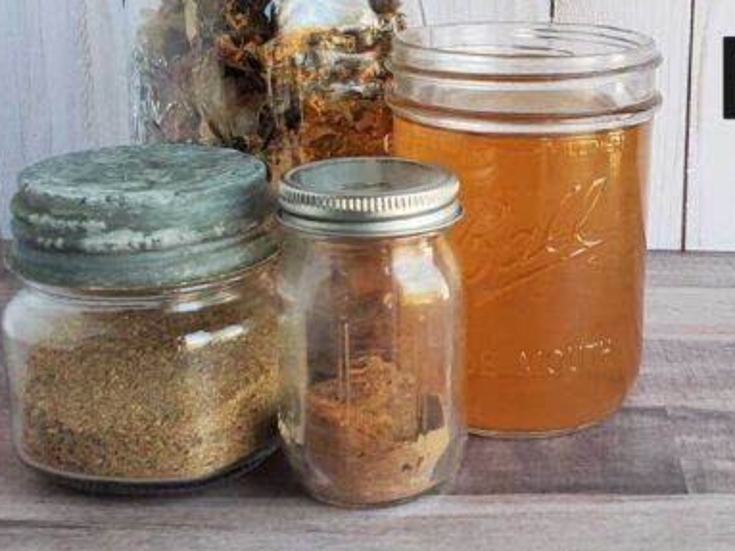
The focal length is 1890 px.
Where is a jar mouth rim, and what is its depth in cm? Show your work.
Location: (522, 50)
Opposite edges: (394, 48), (659, 52)
Span in the image = √((659 - 394)² + (52 - 48)²) = 265 px
Physical span ≈ 8.7 cm
Distance from the camera = focal length × physical span / span in the image = 1890 × 8.7 / 265 = 62.0 cm
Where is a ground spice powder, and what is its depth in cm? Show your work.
Location: (152, 392)
Opposite edges: (23, 413), (277, 373)
Span in the image = √((277 - 23)² + (413 - 373)²) = 257 px
Physical span ≈ 7.4 cm
Distance from the camera = focal length × physical span / span in the image = 1890 × 7.4 / 257 = 54.4 cm
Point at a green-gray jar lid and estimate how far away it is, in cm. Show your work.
Location: (141, 217)
Opposite edges: (14, 227), (271, 208)
Span in the image = √((271 - 14)² + (227 - 208)²) = 258 px
Physical span ≈ 7.3 cm
Distance from the camera = focal length × physical span / span in the image = 1890 × 7.3 / 258 = 53.5 cm
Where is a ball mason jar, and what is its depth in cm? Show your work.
Location: (540, 208)
Opposite edges: (517, 23), (567, 431)
Span in the image = √((567 - 517)² + (431 - 23)²) = 411 px
Physical span ≈ 12.9 cm
Distance from the camera = focal length × physical span / span in the image = 1890 × 12.9 / 411 = 59.3 cm
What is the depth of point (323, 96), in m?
0.61
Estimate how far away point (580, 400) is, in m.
0.60
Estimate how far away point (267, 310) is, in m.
0.56
